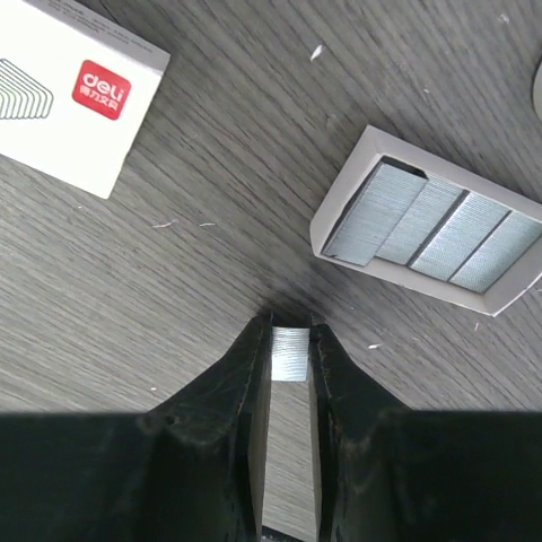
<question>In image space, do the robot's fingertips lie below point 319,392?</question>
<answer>no</answer>
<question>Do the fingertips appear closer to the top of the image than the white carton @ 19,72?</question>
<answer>no</answer>
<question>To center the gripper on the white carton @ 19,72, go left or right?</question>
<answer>left</answer>
